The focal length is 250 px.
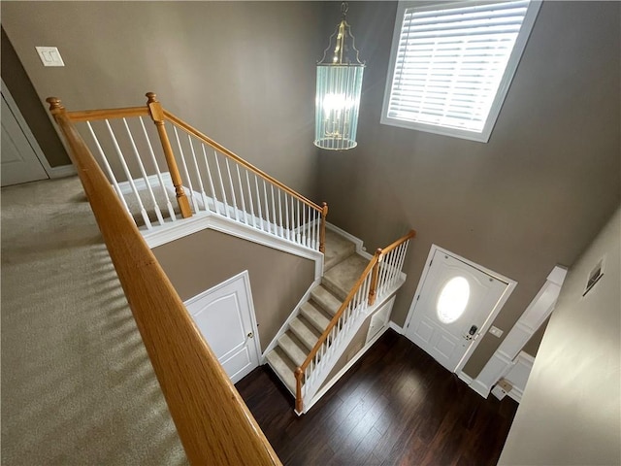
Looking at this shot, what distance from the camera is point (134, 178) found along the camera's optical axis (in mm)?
2666

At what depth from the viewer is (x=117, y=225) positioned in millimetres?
735

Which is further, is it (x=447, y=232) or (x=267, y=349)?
(x=267, y=349)

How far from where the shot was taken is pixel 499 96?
7.70 feet

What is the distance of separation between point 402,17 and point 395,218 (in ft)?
7.67

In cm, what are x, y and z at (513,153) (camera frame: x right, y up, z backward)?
(196, 76, -243)

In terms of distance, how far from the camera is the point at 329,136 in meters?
2.51

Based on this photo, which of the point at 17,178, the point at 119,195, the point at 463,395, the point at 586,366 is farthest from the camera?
the point at 463,395

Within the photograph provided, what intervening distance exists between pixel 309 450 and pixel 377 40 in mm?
4945

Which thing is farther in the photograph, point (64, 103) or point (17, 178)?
point (17, 178)

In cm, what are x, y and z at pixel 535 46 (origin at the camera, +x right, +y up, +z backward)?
(187, 155, -209)

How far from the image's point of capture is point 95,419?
29.5 inches

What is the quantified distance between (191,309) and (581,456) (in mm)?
2786

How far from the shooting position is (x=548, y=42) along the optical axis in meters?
2.02

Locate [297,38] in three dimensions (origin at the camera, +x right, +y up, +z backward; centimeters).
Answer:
(-17, 252, -325)

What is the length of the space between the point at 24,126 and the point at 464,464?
5891mm

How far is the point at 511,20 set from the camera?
2.14 meters

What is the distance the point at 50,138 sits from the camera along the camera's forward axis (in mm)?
2646

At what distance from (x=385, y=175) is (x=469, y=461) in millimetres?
3587

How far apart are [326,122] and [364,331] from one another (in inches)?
111

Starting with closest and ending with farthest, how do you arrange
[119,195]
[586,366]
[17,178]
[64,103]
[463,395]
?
1. [586,366]
2. [119,195]
3. [64,103]
4. [17,178]
5. [463,395]

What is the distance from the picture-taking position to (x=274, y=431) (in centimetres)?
313

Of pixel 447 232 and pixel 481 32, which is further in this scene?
pixel 447 232
